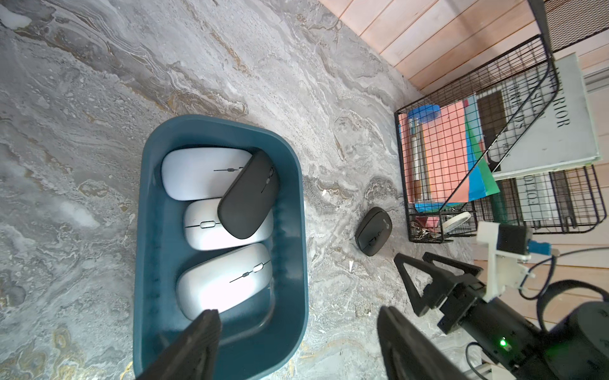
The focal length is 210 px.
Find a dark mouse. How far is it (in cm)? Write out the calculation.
Location: (373, 232)
Edge pixels: (360, 248), (387, 213)
Size in pixels = sqrt((387 - 360)**2 + (248 - 213)**2) = 44 px
Physical size ~ 8.5 cm
Depth = focal length * physical size / size in pixels = 210 * 8.5 / 44 = 40.6 cm
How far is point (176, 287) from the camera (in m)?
0.231
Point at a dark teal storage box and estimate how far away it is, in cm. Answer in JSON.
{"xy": [265, 323], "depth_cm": 27.9}
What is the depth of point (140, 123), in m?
0.241
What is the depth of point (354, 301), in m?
0.375
